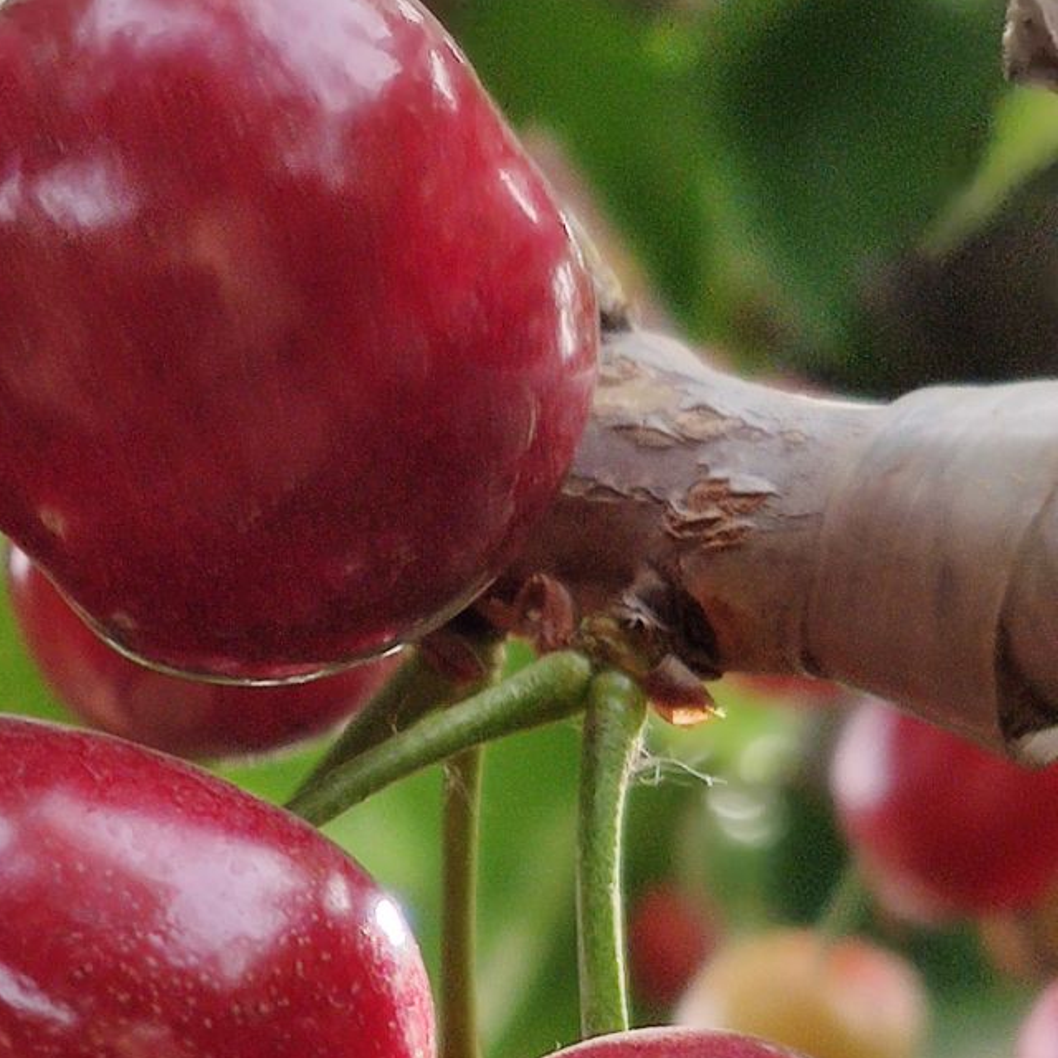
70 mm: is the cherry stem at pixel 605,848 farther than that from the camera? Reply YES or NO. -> YES
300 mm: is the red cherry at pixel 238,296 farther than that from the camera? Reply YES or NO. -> NO
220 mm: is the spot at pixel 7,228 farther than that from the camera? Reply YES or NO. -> NO
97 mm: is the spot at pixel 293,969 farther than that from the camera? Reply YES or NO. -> YES
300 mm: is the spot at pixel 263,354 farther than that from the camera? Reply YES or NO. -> NO
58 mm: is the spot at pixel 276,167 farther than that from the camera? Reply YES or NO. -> YES
